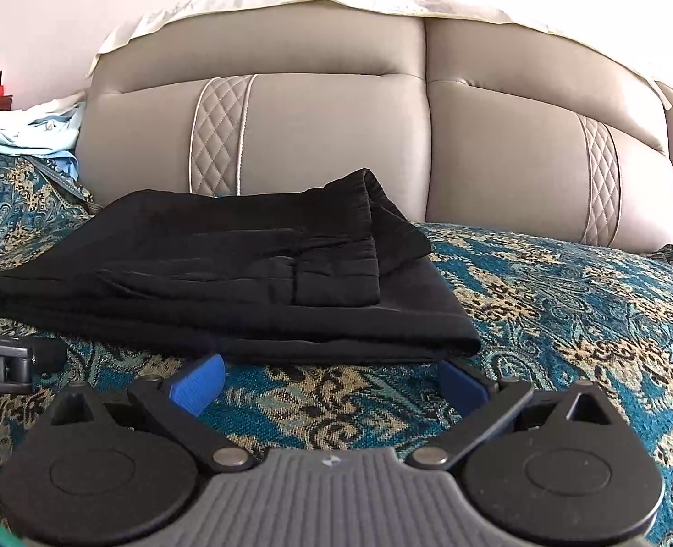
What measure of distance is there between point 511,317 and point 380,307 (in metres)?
0.099

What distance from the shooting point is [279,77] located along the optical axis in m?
0.488

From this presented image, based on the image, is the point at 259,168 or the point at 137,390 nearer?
the point at 137,390

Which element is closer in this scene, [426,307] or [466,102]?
[426,307]

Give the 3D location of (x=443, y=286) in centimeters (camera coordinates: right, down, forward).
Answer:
(6.4, 0.8, 20.0)

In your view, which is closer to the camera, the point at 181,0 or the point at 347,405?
the point at 347,405

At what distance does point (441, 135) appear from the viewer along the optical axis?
499 millimetres

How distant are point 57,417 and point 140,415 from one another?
0.024 metres

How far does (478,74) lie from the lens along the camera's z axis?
1.624ft

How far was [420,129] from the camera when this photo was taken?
0.494 m

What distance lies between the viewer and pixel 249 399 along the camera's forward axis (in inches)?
5.54

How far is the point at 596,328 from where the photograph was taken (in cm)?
18.7

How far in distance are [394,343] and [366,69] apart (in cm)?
51.2

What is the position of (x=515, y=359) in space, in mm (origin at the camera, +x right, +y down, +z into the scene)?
(98, 47, 165)

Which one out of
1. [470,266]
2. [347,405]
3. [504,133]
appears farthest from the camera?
[504,133]

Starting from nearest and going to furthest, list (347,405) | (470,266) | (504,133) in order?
(347,405) < (470,266) < (504,133)

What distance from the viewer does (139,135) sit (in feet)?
1.596

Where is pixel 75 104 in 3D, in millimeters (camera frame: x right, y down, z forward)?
(-671, -438, 609)

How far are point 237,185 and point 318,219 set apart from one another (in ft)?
0.909

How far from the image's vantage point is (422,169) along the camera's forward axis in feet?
1.646

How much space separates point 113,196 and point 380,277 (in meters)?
0.534

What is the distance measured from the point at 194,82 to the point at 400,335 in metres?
0.568

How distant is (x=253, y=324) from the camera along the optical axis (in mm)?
164
